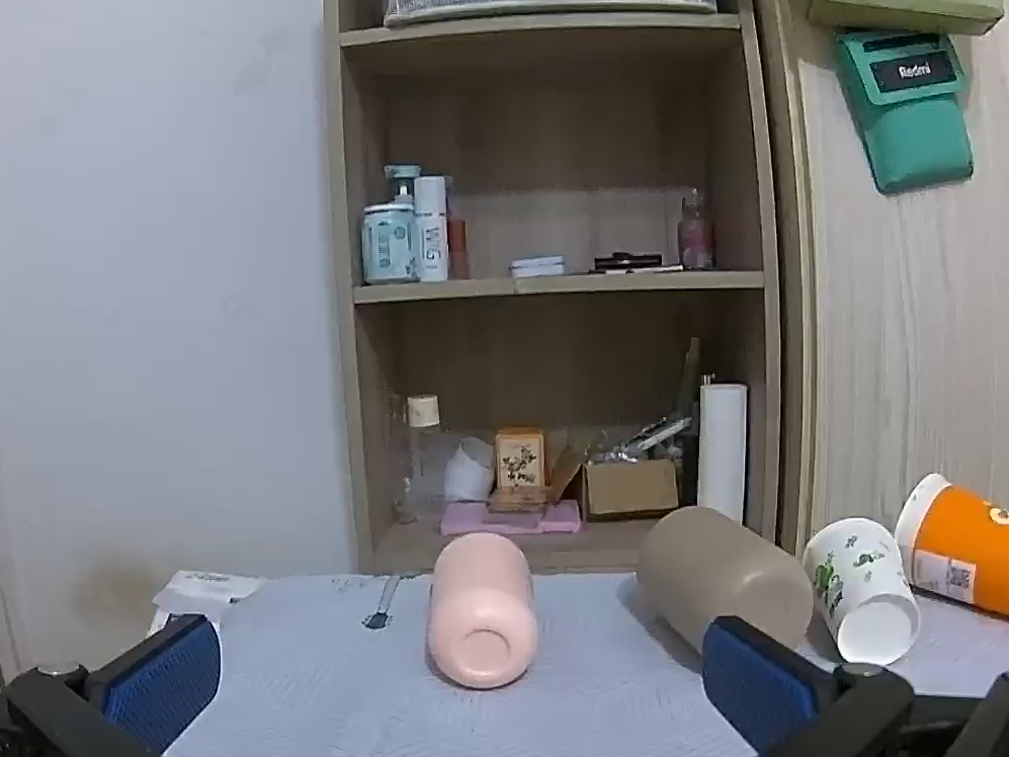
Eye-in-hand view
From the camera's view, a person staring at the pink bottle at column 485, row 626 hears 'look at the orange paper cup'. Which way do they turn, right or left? Right
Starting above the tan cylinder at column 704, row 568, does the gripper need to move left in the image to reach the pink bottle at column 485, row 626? Yes
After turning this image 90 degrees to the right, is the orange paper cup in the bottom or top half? Bottom
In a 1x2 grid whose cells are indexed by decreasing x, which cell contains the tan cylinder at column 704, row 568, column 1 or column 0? Column 0
